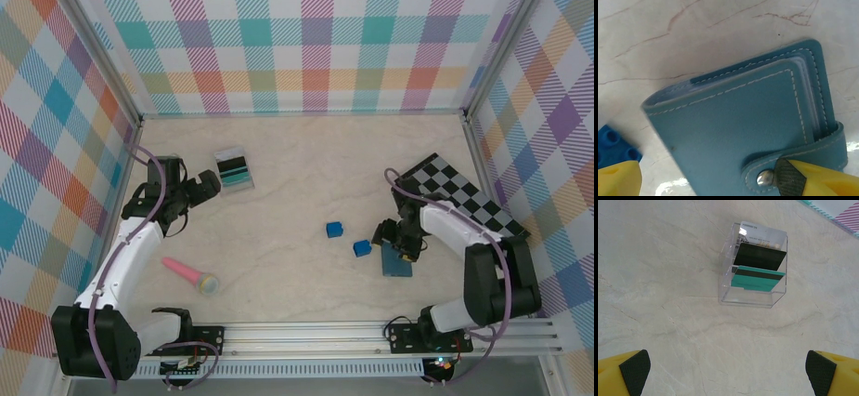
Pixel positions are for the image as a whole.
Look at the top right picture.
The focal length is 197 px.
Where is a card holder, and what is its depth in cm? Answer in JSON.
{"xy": [739, 126], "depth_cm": 8.1}
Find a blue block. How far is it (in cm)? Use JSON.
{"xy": [600, 148], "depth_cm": 10.7}
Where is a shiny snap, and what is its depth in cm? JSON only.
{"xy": [765, 178], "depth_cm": 9.0}
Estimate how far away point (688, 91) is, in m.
0.083
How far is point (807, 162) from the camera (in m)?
0.087
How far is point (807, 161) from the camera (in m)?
0.087
